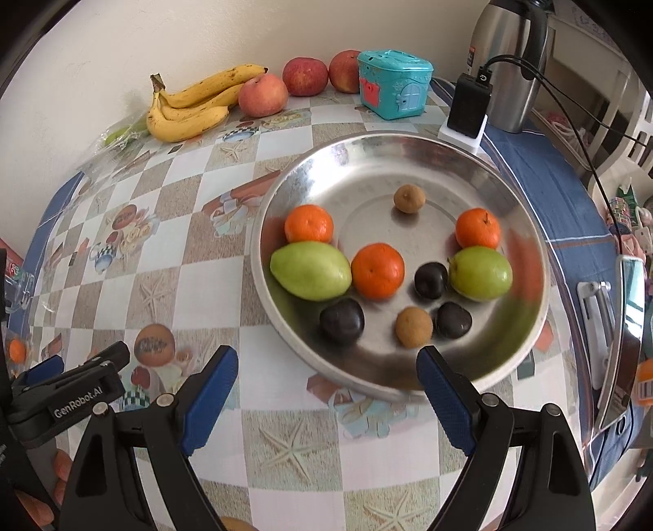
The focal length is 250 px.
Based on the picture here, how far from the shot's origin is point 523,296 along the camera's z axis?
0.15m

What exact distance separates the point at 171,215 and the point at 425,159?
0.28 meters

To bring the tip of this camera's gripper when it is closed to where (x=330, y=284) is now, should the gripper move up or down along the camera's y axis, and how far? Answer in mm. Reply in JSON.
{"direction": "up", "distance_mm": 34}

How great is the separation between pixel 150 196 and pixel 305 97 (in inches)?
10.80

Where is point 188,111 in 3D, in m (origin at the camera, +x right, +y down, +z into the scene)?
(-0.226, -0.280, 0.296)

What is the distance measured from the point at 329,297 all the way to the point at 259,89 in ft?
0.97

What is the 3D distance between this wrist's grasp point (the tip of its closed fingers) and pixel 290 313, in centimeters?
3.7

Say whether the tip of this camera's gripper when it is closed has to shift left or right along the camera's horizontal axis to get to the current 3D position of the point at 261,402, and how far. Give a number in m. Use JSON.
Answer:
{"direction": "left", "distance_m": 0.044}

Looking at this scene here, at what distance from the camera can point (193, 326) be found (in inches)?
7.07

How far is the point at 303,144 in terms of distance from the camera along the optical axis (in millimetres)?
253

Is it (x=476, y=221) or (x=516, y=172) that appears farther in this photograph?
(x=516, y=172)

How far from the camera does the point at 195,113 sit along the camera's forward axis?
292 millimetres

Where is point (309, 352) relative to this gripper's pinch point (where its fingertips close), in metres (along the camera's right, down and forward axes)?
(-0.010, 0.003, 0.003)

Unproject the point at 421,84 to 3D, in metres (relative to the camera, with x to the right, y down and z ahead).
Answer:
(0.119, -0.244, 0.222)

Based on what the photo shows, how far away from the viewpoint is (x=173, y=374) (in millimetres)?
163

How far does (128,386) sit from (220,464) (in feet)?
0.36

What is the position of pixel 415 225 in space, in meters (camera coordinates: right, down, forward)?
(0.076, -0.047, 0.199)

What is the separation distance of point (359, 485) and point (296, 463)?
0.04m

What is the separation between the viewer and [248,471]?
0.13 m

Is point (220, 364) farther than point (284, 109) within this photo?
No

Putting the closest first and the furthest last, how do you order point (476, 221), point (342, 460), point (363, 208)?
point (342, 460), point (476, 221), point (363, 208)

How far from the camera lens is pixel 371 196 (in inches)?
8.45

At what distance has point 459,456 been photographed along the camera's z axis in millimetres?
121

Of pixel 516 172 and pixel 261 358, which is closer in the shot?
pixel 261 358

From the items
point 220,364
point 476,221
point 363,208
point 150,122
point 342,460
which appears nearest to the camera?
point 220,364

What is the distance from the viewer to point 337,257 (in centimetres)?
15.7

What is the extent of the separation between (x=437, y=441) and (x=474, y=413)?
0.10 m
